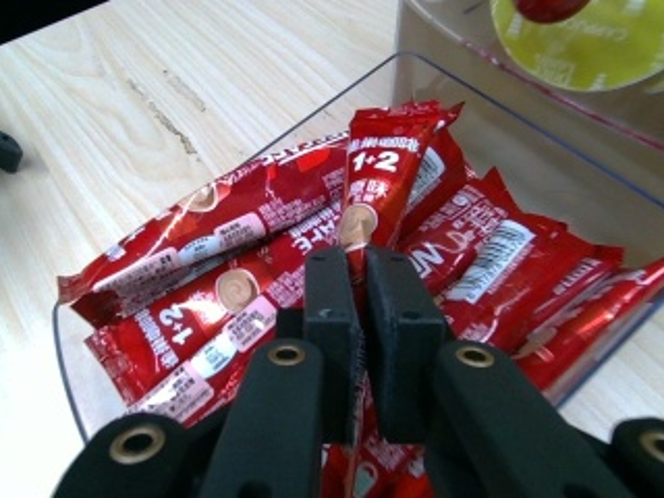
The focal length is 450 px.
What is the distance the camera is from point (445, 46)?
0.16m

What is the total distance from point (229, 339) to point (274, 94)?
199mm

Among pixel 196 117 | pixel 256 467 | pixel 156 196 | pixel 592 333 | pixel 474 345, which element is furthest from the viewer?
pixel 196 117

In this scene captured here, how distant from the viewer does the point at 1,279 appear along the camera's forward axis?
8.59 inches

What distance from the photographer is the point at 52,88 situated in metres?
0.30

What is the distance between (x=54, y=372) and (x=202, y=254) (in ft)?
0.37

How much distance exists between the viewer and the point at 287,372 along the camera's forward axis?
0.06 m

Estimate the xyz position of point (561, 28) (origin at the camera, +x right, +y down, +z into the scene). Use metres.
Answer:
(0.059, -0.057, 0.118)

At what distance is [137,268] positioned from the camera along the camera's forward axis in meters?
0.12

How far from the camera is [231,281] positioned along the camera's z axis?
0.487 ft

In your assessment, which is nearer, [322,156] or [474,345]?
[474,345]

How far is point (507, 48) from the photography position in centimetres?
13.0

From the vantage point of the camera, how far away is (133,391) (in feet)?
0.45

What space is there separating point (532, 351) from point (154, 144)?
235mm

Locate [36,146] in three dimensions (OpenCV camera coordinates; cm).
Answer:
(-18.4, -6.4, 27.0)

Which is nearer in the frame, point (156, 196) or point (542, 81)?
point (542, 81)

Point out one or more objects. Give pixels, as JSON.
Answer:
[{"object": "clear tray", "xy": [536, 135]}]

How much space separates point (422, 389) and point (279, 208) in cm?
9.2
